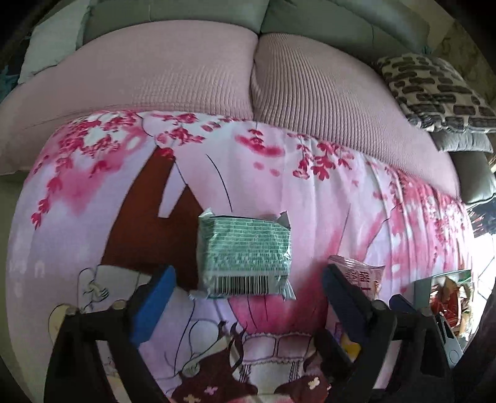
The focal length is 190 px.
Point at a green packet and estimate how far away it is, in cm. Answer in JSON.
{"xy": [245, 257], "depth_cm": 11.6}
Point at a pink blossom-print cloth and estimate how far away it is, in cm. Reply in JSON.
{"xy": [310, 201], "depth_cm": 17.5}
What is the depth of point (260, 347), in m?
0.122
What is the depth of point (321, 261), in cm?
15.7
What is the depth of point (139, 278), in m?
0.117
